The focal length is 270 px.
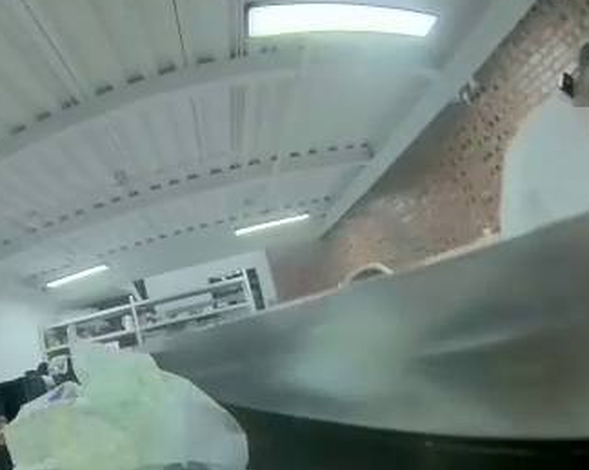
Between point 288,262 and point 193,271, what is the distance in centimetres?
150.3

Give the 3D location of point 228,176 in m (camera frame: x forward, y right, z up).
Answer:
(3.109, -0.705, 0.668)

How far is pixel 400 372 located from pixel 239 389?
0.475 feet

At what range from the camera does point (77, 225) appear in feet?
8.415

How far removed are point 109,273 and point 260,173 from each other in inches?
97.43

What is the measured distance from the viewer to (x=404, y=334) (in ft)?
0.421

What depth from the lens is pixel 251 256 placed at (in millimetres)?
3955

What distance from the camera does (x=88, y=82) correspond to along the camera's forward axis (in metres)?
1.483

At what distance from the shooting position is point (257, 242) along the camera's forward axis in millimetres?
4012

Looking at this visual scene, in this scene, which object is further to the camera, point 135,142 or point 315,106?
point 315,106

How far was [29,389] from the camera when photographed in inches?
55.70

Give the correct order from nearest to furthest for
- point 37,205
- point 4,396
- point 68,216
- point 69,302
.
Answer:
1. point 4,396
2. point 37,205
3. point 68,216
4. point 69,302

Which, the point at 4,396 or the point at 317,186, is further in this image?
the point at 317,186

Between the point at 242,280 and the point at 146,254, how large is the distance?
1.430m

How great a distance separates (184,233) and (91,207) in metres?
1.363

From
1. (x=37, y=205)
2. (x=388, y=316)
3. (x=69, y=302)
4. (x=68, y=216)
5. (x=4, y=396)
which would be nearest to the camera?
(x=388, y=316)

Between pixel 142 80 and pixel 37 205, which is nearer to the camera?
pixel 142 80

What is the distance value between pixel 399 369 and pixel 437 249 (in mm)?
2884

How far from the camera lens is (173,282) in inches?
136.61

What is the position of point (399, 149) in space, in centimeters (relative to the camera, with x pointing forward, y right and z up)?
(302.5, 108.2, 88.8)

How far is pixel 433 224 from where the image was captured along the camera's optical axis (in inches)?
107.73

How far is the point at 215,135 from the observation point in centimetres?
255.6

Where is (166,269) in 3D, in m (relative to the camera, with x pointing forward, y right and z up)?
(3.518, -1.747, -0.419)
